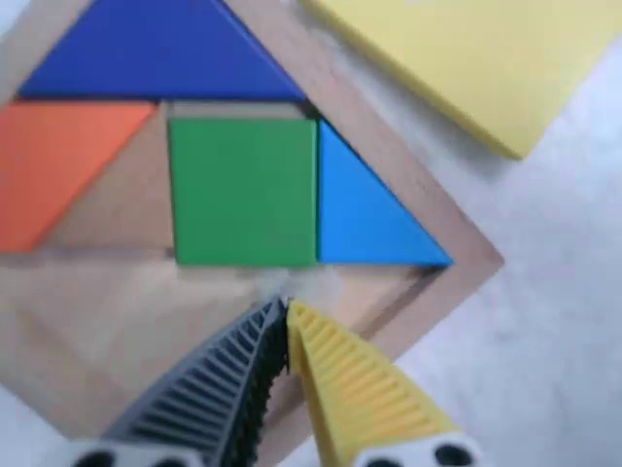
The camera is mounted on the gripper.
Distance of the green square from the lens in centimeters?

Estimated at 10.5 centimeters.

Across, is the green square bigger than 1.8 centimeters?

Yes

